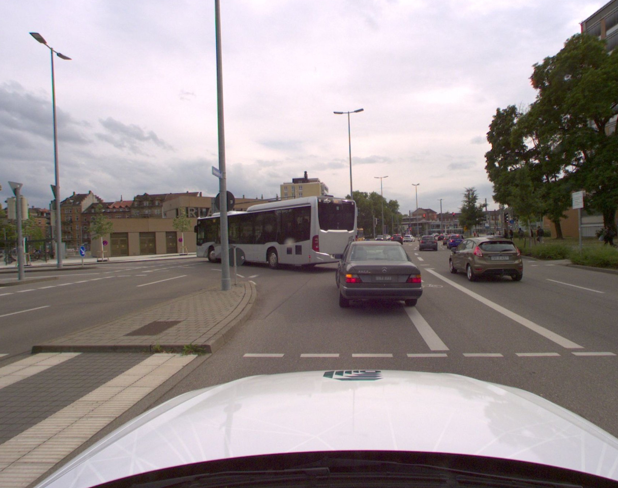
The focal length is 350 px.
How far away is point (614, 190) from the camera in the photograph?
26989 millimetres

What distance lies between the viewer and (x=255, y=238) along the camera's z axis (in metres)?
20.1

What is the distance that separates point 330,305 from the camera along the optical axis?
7814 millimetres

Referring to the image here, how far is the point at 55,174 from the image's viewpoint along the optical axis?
21227 millimetres

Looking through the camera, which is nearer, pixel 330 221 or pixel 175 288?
pixel 175 288

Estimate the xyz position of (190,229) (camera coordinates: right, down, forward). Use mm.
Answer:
(-13259, -1667, 42166)

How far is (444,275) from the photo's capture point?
41.4ft

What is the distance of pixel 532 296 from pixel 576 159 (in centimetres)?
3148

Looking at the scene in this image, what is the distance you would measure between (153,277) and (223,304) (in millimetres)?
8171

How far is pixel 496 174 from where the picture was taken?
3827 cm

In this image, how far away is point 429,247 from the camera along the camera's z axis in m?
31.8

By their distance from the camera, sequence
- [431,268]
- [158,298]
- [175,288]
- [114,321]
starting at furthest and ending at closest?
[431,268]
[175,288]
[158,298]
[114,321]

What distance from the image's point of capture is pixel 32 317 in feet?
25.3

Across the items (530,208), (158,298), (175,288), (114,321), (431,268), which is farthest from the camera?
(530,208)

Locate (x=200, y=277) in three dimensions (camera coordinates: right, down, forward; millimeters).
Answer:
(-4178, 1269, 14522)

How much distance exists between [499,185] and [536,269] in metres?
26.2

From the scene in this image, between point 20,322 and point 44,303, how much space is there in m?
2.58

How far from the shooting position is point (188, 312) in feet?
22.7

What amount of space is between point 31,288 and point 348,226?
1134 cm

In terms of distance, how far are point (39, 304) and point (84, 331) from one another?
15.1ft

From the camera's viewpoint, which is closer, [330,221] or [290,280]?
[290,280]

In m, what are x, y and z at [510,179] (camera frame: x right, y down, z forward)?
(20.96, -6.60, 34.29)

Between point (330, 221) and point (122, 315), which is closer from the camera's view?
point (122, 315)
